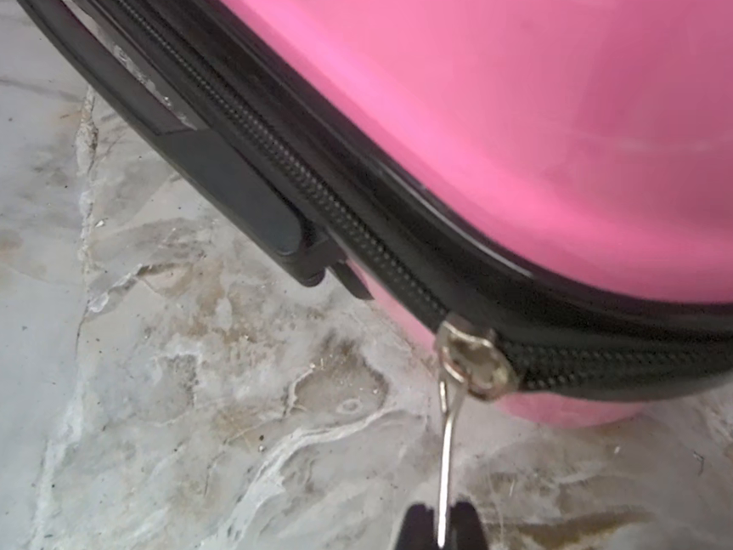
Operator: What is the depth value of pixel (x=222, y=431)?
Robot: 231 millimetres
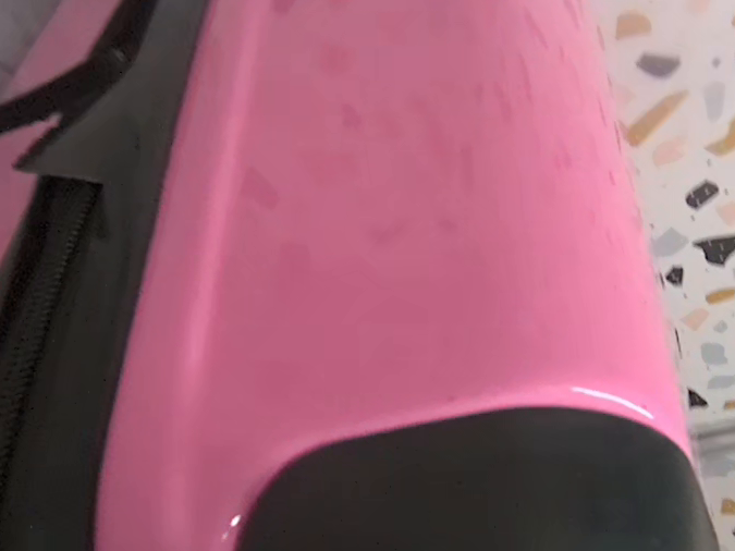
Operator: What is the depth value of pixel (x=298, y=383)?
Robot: 116 millimetres
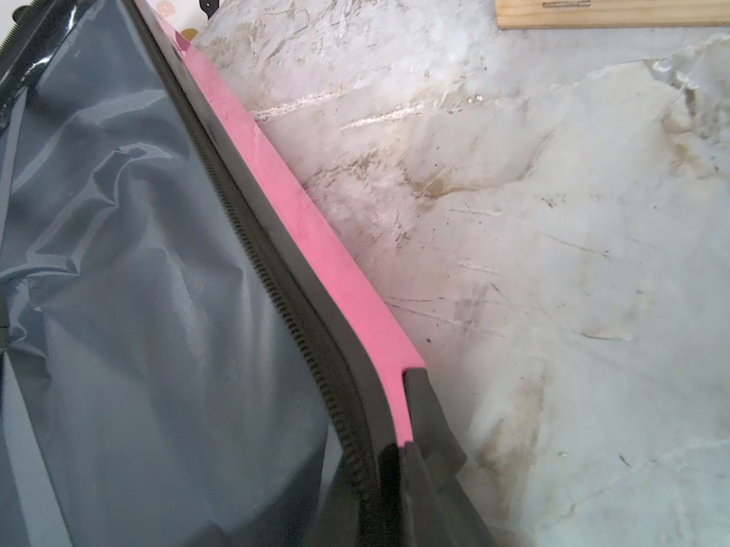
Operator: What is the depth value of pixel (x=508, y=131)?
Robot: 203 millimetres
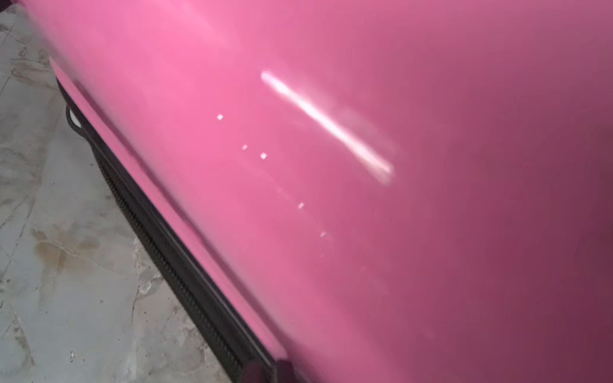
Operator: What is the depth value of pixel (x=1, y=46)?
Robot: 387 millimetres
